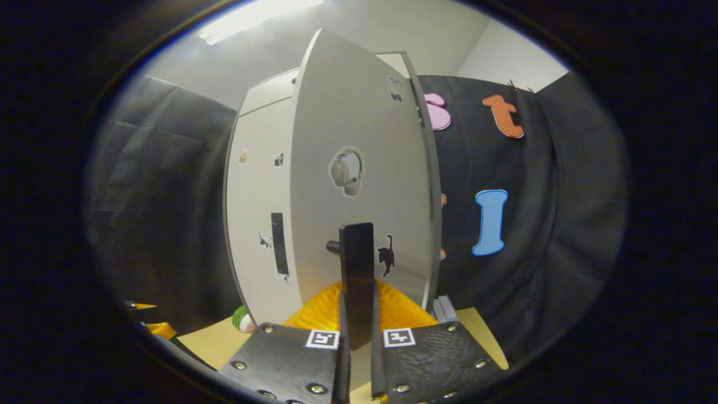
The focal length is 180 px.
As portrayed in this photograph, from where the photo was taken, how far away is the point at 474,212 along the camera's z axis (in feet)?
2.059

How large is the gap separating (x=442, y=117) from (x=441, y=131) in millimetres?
84

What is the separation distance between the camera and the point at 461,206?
643 mm

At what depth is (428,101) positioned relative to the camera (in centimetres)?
65.8

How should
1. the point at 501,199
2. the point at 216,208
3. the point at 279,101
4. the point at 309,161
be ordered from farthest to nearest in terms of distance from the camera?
the point at 216,208, the point at 501,199, the point at 279,101, the point at 309,161

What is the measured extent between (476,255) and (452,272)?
0.139 metres

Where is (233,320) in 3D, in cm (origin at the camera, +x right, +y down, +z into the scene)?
(-55.5, 56.3, 47.3)

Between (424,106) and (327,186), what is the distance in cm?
30.4

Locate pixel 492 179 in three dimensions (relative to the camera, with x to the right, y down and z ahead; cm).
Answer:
(55.4, -12.6, 59.3)

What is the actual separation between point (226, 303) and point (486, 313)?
1618mm

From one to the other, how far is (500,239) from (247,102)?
112.5 cm

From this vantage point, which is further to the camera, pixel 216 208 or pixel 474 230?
pixel 216 208

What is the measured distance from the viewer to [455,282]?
67.7 centimetres

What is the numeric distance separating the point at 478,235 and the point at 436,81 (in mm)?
867

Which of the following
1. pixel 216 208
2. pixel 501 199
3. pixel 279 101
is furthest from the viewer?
pixel 216 208

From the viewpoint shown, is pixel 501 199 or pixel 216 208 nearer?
pixel 501 199

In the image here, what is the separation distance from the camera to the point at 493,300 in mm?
631

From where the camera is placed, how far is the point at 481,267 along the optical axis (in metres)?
0.635

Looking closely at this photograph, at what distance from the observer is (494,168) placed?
586 millimetres

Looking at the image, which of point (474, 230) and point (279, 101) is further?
point (474, 230)

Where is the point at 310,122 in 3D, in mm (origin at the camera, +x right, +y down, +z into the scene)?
(-49, -95, 156)

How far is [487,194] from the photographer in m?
0.604

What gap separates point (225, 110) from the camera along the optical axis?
2.752ft
